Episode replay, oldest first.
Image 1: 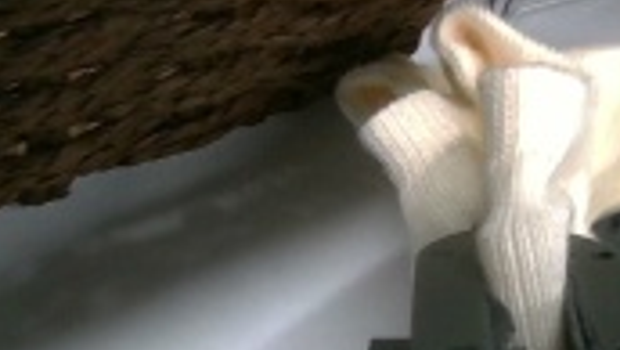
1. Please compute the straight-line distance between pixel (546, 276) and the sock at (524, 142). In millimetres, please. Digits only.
17
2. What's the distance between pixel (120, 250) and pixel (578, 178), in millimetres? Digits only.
88
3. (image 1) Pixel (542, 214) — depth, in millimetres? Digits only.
88
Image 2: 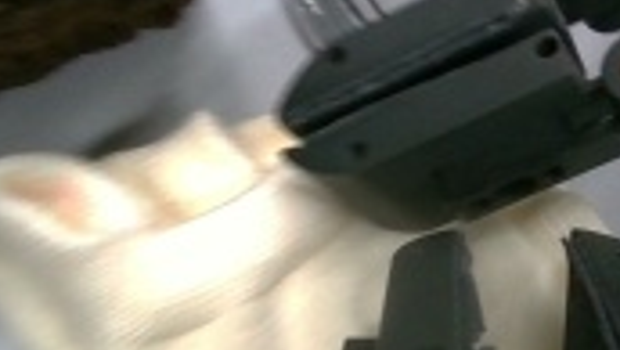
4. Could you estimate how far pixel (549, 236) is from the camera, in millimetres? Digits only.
97
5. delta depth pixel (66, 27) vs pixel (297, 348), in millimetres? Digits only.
33
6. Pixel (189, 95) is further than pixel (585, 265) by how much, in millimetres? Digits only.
57
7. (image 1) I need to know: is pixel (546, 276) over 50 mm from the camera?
Yes
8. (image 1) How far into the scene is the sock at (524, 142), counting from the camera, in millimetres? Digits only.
92
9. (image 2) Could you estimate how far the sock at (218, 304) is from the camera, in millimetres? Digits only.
93
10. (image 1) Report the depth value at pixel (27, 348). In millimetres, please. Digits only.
139
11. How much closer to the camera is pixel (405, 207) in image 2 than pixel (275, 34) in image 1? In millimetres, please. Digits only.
48
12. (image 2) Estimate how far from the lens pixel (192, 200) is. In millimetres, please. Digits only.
98
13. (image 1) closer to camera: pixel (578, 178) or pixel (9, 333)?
pixel (578, 178)
